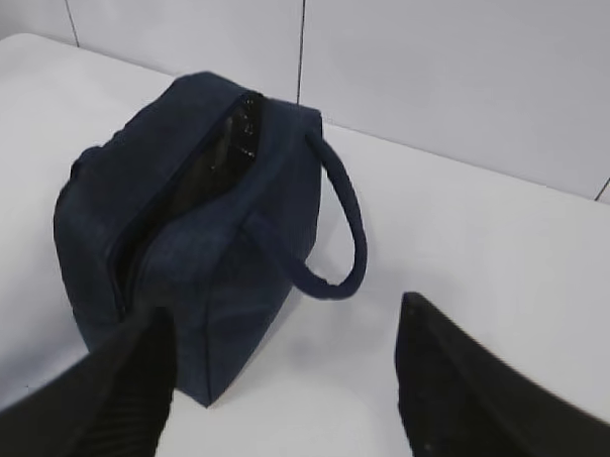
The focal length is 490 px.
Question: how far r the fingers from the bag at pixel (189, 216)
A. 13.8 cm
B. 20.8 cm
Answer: B

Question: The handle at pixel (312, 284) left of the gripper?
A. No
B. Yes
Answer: A

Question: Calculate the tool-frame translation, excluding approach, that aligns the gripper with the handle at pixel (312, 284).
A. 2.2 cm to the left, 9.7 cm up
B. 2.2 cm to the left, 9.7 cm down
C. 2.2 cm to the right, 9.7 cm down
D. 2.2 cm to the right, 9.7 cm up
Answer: C

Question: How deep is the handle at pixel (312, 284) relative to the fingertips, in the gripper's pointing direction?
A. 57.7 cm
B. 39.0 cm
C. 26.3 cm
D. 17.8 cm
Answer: D

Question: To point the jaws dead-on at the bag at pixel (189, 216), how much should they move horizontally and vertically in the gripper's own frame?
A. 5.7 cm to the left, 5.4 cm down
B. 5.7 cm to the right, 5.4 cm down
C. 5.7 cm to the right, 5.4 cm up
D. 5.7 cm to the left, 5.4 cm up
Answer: A

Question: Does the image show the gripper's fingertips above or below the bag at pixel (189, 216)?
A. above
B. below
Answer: B

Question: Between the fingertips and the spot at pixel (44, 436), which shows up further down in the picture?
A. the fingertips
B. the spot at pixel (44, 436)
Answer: B

